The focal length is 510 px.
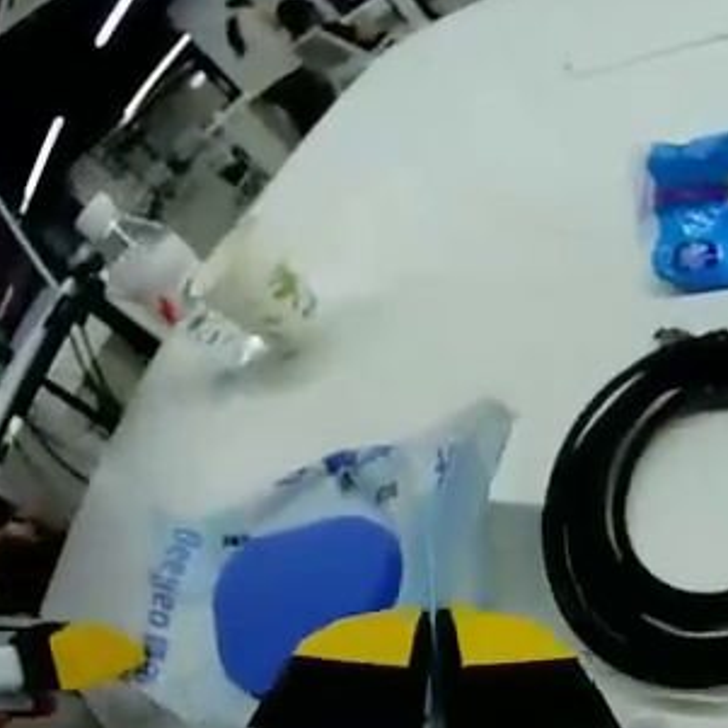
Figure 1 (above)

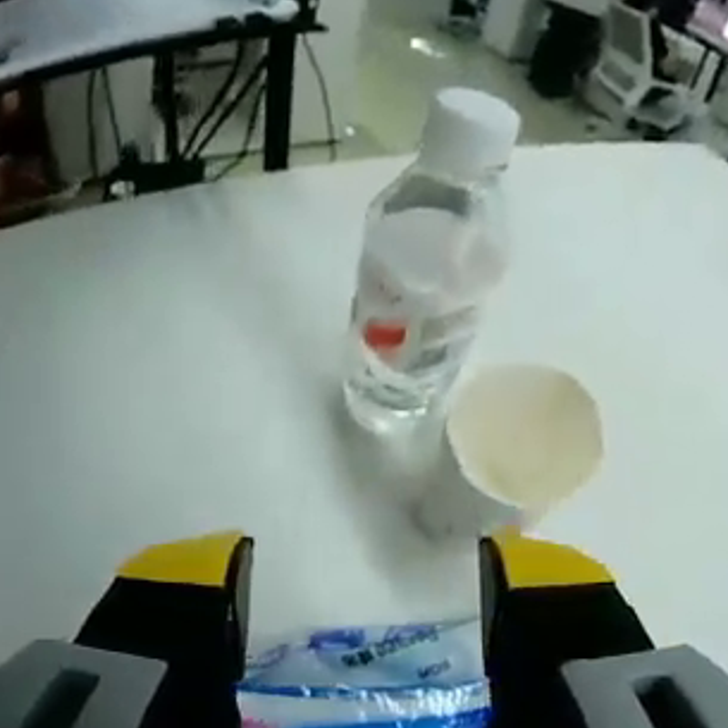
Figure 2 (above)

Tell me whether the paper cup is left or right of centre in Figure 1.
left
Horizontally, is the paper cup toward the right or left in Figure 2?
right
